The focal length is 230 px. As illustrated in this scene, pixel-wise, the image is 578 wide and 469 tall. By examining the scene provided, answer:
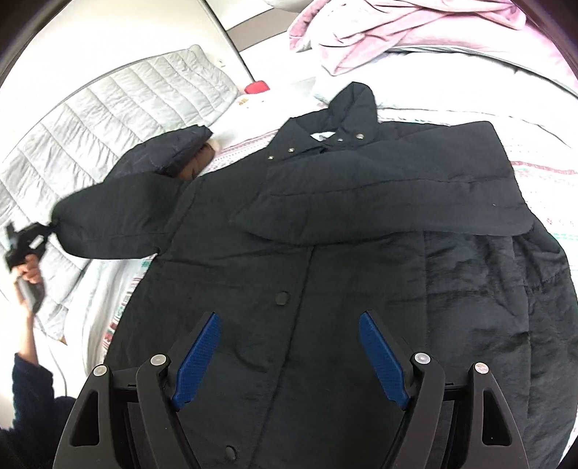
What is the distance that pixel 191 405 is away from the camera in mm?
184

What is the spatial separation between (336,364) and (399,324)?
6.5cm

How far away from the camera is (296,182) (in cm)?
34.2

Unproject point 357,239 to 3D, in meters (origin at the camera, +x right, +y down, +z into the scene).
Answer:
(0.074, 0.005, 0.240)

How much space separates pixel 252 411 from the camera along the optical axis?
16.2cm

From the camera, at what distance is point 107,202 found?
17.97 inches

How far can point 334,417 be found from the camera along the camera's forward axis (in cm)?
13.7

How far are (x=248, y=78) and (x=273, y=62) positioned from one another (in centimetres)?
28.2

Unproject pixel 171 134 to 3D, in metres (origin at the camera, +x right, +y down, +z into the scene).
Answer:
(-0.354, -0.310, 0.572)

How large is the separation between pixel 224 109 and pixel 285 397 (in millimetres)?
1474

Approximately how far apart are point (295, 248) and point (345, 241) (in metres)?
0.062

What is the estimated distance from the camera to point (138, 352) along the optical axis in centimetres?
26.8

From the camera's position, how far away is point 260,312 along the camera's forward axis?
0.770 feet

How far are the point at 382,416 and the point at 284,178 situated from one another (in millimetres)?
342

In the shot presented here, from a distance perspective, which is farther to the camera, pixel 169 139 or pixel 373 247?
pixel 169 139

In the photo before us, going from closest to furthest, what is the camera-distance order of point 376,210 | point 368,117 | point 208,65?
point 376,210 → point 368,117 → point 208,65

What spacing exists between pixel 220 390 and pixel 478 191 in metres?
0.371

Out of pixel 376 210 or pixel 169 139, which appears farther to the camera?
pixel 169 139

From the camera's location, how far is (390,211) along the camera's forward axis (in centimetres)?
23.9

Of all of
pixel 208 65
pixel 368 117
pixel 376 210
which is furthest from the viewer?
pixel 208 65

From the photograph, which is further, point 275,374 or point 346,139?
point 346,139

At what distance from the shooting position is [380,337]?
0.084 m

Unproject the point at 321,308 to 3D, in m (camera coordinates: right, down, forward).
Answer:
(0.032, 0.071, 0.210)
